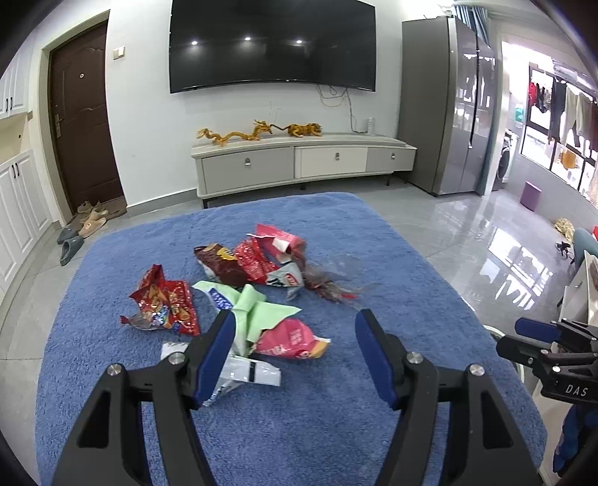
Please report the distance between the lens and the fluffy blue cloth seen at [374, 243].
0.341 meters
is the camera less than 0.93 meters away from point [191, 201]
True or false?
false
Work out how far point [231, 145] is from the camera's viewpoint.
1.245 meters
